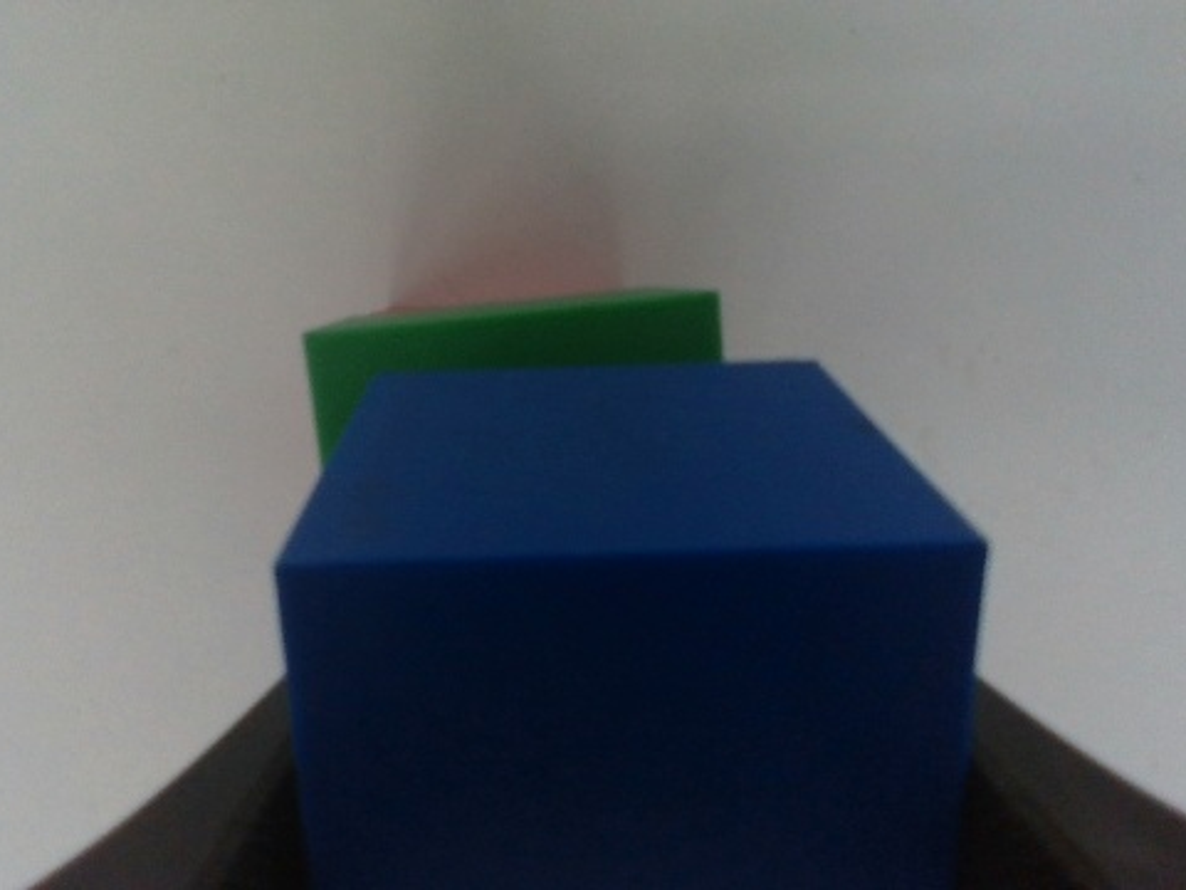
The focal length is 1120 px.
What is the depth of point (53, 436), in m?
0.231
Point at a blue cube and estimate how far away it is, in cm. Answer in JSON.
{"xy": [626, 621], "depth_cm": 9.1}
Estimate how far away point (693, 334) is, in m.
0.160
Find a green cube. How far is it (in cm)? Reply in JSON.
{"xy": [517, 349], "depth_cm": 15.0}
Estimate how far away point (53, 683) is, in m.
0.240
